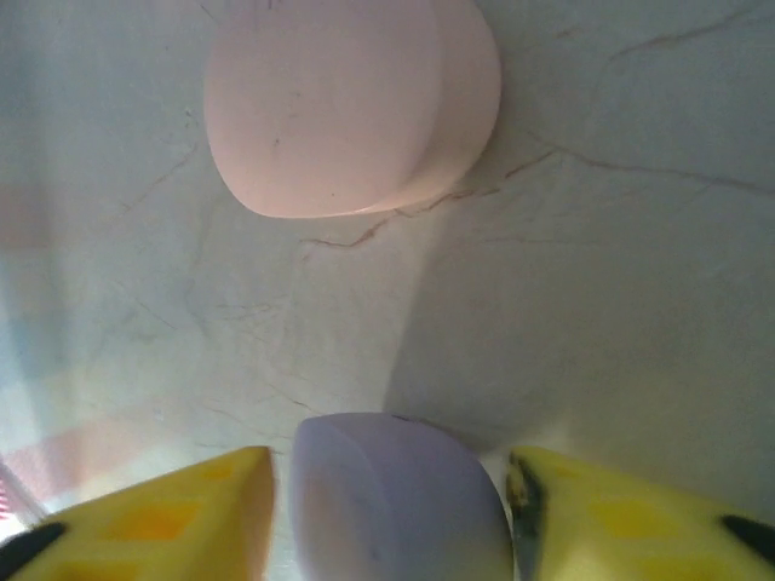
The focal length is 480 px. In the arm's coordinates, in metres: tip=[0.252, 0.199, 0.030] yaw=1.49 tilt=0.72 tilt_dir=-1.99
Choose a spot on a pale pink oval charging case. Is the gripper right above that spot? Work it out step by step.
Pale pink oval charging case: at (351, 103)
Going straight down, the gripper lands at: (389, 471)
Error right in the picture ≈ -0.001 m
Error up in the picture ≈ 0.067 m
Picture right, in the arm's axes = (cos(yaw), sin(yaw)) = (cos(1.49), sin(1.49)) = (0.081, 0.997)
Picture up, in the arm's axes = (-sin(yaw), cos(yaw)) = (-0.997, 0.081)
Move = error right × picture right + error up × picture up = -0.001 × (0.081, 0.997) + 0.067 × (-0.997, 0.081) = (-0.067, 0.004) m
New position = tip + move = (0.252, 0.199) + (-0.067, 0.004) = (0.185, 0.203) m
Distance to move = √((-0.067)² + 0.004²) = 0.067 m
Lined up (within 0.02 m)? 0.067 ≥ 0.02, so no
